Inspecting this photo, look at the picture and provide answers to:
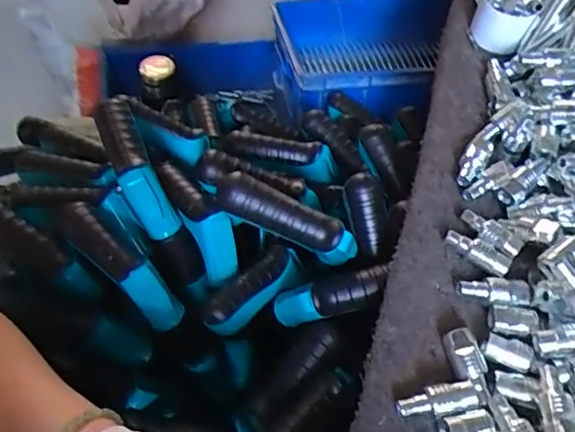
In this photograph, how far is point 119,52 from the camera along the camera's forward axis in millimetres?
1199

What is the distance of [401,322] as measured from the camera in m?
0.413

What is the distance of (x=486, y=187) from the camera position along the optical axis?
0.474 meters

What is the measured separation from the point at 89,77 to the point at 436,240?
1.080 meters

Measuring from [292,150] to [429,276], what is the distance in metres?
0.231

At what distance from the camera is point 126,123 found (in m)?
0.511

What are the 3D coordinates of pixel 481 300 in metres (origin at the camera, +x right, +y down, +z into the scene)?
(0.147, 0.063, 0.417)

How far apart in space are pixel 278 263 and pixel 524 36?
339 millimetres

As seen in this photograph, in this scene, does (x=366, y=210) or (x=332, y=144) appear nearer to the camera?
(x=366, y=210)

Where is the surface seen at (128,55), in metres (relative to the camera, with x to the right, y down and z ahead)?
(-0.345, -0.350, 1.201)

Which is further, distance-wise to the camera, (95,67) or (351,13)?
(95,67)

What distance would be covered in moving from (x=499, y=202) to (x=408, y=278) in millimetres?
111

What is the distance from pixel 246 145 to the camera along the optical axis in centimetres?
59.7

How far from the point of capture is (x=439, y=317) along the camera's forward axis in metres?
0.416

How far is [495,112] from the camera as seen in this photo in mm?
520

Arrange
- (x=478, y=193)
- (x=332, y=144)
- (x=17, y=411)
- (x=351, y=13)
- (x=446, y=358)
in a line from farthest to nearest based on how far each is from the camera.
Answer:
1. (x=351, y=13)
2. (x=332, y=144)
3. (x=478, y=193)
4. (x=446, y=358)
5. (x=17, y=411)

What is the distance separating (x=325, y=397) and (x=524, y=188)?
0.238 metres

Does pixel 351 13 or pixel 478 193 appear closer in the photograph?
pixel 478 193

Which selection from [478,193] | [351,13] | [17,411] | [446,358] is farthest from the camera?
[351,13]

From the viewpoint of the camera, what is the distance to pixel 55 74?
1.302 m

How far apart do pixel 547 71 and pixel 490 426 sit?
33.0 cm

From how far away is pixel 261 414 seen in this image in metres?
0.464

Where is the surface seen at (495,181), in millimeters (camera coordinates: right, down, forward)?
(178, -30, 472)
